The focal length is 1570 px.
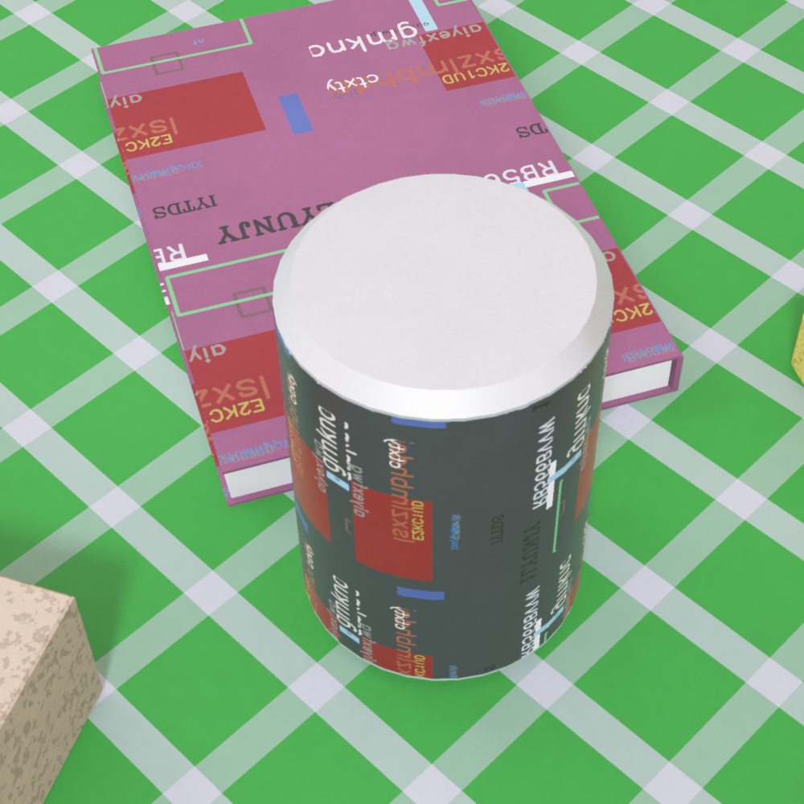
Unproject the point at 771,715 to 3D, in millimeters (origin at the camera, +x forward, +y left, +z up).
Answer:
(390, -92, -78)

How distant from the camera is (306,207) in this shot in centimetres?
49.1

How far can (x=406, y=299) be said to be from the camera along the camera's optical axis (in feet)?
1.09

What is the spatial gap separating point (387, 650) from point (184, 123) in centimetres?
21.4

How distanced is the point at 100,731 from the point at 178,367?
0.12 m

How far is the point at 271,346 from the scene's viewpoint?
45.3 cm

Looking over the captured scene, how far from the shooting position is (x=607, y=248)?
0.48m

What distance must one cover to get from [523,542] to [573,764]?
64 millimetres

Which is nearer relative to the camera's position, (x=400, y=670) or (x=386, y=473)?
(x=386, y=473)

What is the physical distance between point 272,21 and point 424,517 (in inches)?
10.71

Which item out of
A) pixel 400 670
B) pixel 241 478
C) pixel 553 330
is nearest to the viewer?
pixel 553 330

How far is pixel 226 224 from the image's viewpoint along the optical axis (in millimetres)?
487

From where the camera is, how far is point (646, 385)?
0.46 meters

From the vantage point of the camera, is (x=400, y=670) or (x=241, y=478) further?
(x=241, y=478)

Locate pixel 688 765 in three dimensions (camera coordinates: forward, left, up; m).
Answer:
(0.381, -0.070, -0.088)

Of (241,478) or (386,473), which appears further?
(241,478)

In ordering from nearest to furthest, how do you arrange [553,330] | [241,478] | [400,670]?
[553,330] → [400,670] → [241,478]

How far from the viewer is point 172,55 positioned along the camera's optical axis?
54.4 cm

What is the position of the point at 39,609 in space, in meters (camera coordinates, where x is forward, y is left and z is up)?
(0.362, 0.084, -0.048)

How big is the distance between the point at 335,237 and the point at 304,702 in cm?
12.3

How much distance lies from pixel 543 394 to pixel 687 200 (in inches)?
8.46

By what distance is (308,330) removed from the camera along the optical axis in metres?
0.33

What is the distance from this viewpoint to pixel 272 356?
45.0 cm
